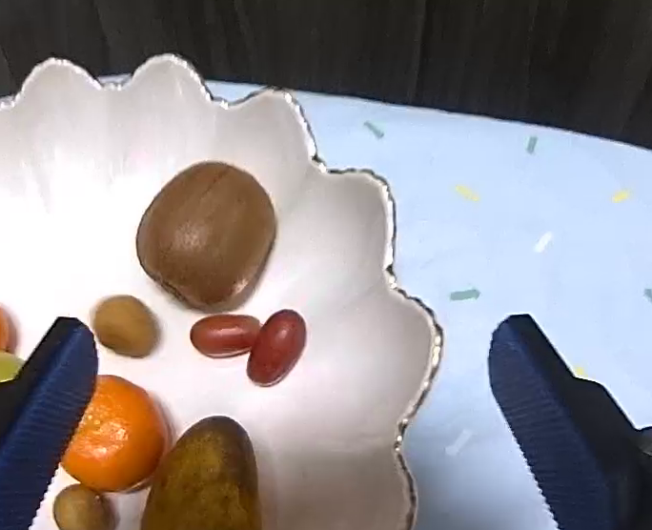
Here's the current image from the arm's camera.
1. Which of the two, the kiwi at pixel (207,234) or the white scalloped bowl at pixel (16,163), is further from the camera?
the white scalloped bowl
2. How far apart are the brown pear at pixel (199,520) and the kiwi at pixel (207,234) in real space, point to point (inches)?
4 in
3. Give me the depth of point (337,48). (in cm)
57 cm
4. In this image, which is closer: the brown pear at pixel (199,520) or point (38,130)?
the brown pear at pixel (199,520)
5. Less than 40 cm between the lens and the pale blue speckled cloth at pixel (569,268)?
yes
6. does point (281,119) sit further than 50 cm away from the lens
no
